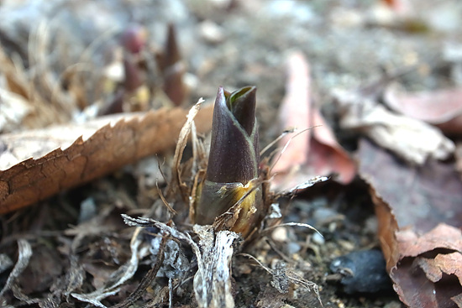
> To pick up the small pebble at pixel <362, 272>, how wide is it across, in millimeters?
18 millimeters
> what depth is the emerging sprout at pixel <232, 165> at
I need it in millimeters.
172 millimeters
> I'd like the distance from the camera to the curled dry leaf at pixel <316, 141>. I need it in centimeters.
24 centimeters
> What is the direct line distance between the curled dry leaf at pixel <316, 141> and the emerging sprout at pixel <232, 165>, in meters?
0.08 meters
